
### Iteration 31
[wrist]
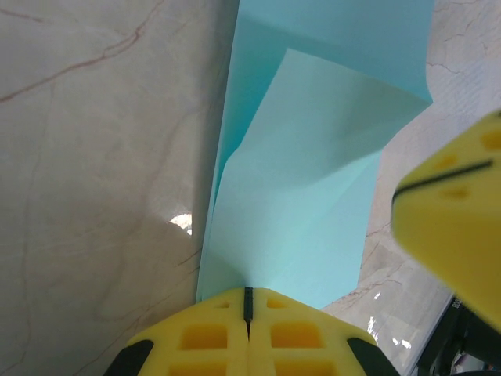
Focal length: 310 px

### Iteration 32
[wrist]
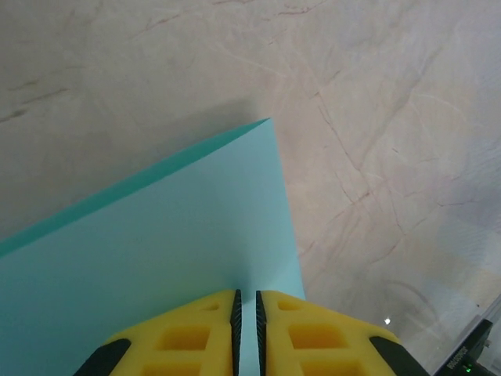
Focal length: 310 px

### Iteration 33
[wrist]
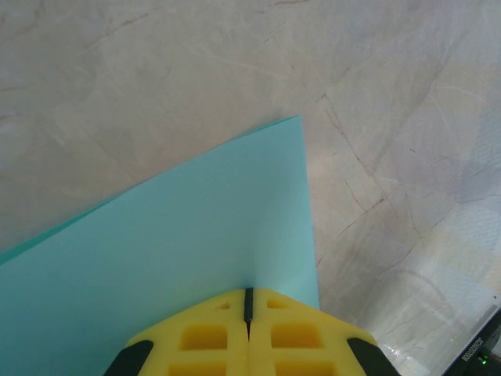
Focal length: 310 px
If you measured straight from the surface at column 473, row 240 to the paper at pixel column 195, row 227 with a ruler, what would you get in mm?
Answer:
Around 228 mm
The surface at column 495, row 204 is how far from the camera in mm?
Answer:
Around 218 mm
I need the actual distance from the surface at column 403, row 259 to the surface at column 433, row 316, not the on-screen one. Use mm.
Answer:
Around 111 mm
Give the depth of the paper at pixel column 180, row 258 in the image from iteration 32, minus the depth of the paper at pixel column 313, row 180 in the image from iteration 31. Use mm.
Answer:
-30 mm
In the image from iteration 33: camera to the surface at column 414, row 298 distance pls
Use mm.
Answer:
Around 188 mm
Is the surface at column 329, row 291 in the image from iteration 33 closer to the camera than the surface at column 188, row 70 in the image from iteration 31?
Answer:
No
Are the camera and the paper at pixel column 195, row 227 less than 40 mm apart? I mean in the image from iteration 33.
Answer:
No
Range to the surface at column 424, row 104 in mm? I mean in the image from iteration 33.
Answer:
Around 114 mm
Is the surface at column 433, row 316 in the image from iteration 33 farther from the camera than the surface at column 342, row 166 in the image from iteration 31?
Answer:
Yes
